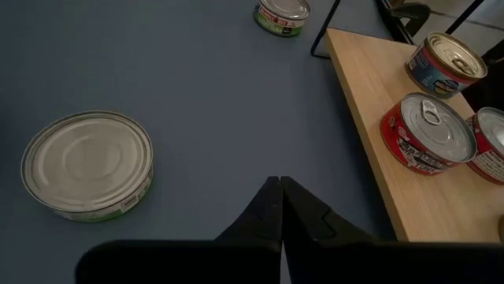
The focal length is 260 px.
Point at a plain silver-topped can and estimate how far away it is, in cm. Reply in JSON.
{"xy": [87, 162], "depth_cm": 18.9}
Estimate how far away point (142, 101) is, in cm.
26.8
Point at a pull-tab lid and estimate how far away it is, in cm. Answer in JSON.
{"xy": [436, 125], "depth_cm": 26.0}
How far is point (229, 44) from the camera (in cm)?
35.6
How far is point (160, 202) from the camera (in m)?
0.22
